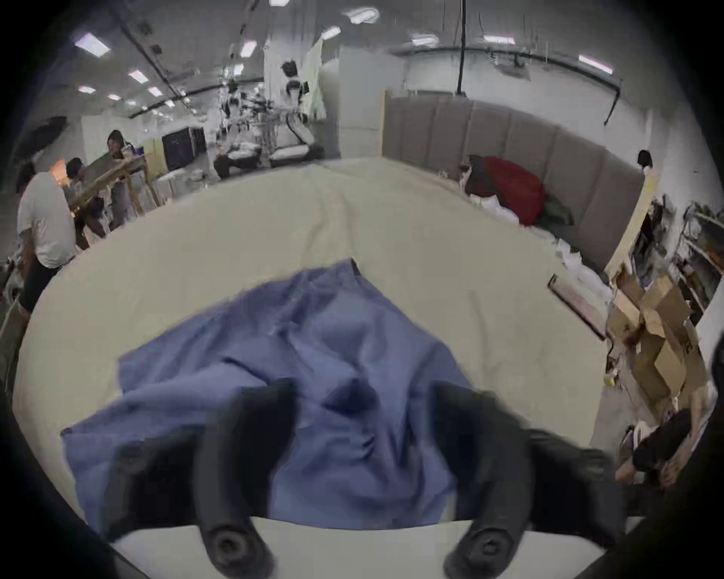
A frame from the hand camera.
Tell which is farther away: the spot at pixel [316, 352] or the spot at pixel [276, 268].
spot at pixel [276, 268]
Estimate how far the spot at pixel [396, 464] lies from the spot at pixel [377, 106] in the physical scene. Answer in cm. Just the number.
341.4
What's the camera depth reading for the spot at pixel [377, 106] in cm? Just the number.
225.5
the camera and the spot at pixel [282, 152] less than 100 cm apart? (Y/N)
N.
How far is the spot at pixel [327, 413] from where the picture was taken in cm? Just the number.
14.6
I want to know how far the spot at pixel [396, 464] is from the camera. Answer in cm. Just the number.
11.6
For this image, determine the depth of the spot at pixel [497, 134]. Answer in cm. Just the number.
49.5
